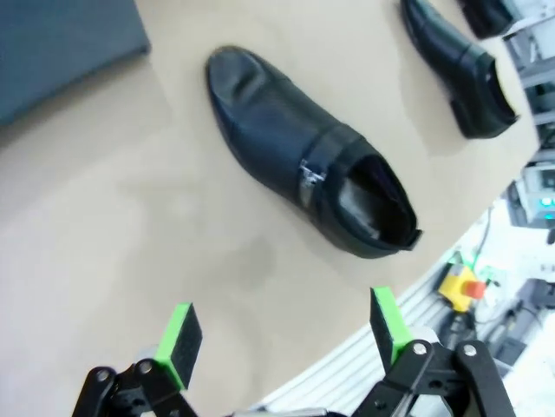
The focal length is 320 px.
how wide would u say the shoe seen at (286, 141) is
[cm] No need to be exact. It's about 9 cm across.
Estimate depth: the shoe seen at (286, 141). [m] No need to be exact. 0.27 m or so.
